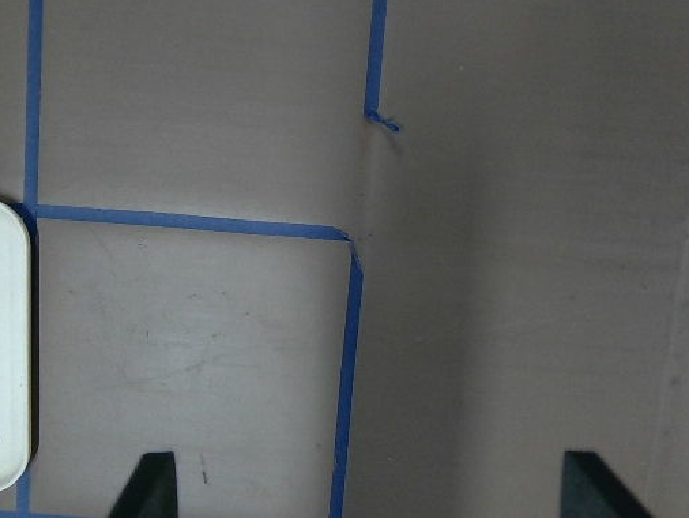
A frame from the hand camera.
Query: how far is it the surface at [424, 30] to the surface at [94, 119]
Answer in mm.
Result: The 3D distance between the surface at [424, 30] and the surface at [94, 119] comes to 242 millimeters.
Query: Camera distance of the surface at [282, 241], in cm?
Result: Seen from the camera, the surface at [282, 241] lies at a depth of 45.9 centimeters.
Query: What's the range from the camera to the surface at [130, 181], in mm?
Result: The camera is separated from the surface at [130, 181] by 449 millimeters.
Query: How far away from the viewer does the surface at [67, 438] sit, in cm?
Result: The surface at [67, 438] sits 47.8 centimeters from the camera.
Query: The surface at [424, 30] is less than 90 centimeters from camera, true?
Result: yes
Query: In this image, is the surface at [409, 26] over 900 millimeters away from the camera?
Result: no
